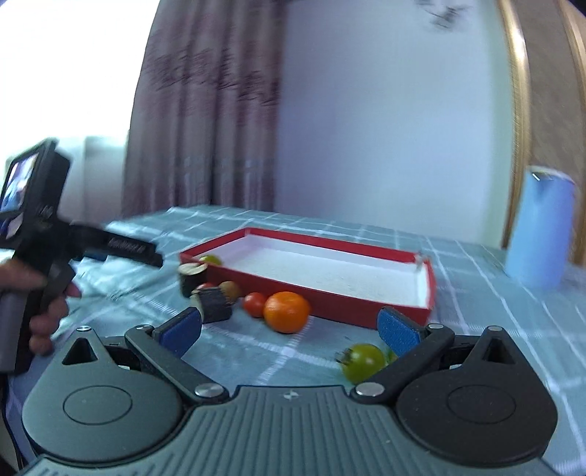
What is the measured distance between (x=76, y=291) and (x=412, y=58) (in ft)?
4.631

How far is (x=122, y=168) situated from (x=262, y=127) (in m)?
0.822

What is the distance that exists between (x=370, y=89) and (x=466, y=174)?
59.9 cm

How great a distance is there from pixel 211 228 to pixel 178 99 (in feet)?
2.349

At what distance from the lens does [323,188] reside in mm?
1380

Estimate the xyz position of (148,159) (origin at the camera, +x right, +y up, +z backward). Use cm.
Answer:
(-58.7, 35.3, -98.8)

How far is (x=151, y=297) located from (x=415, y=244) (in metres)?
0.560

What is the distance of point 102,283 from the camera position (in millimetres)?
301

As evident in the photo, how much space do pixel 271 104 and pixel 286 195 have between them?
0.538m

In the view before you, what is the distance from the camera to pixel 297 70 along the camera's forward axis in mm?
1311

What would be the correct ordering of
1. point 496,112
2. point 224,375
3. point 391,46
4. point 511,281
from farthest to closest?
point 391,46 > point 496,112 > point 511,281 > point 224,375

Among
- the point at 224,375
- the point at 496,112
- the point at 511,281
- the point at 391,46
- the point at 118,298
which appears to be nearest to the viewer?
the point at 224,375

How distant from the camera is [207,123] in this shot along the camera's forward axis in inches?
43.17

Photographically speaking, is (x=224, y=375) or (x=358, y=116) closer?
(x=224, y=375)

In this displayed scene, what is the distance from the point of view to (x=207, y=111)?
1.065m

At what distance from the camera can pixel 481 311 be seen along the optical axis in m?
0.296

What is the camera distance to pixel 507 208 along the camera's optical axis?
2.628 ft

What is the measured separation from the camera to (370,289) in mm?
354

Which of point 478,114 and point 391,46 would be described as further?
point 391,46

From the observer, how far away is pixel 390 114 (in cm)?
109.9

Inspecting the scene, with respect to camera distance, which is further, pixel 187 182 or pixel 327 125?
pixel 327 125

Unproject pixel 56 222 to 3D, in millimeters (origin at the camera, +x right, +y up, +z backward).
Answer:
(-198, 19, -168)

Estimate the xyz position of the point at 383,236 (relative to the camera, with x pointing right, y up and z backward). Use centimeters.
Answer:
(22.9, 2.1, -65.3)
